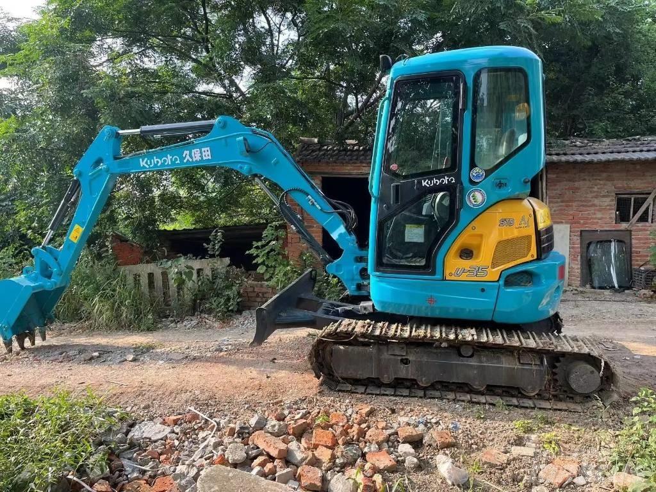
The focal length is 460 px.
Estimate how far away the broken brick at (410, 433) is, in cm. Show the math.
Opposite edges: (397, 434), (423, 434)
Actual size ≈ 17.9 cm
Apparent size = 423 - 397 = 26 px
Depth = focal length × actual size / apparent size = 460 × 17.9 / 26 = 316.7 cm
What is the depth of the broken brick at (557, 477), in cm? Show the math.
Opposite edges: (540, 470), (567, 482)
Actual size ≈ 17.7 cm
Apparent size = √((567 - 540)² + (482 - 470)²) = 30 px
Depth = focal length × actual size / apparent size = 460 × 17.7 / 30 = 271.4 cm
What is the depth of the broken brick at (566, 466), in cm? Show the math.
Opposite edges: (553, 459), (578, 474)
Actual size ≈ 18.0 cm
Apparent size = √((578 - 553)² + (474 - 459)²) = 29 px
Depth = focal length × actual size / apparent size = 460 × 18.0 / 29 = 285.5 cm
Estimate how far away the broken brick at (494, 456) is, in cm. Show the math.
Opposite edges: (480, 452), (508, 463)
Actual size ≈ 19.3 cm
Apparent size = √((508 - 480)² + (463 - 452)²) = 30 px
Depth = focal length × actual size / apparent size = 460 × 19.3 / 30 = 295.9 cm
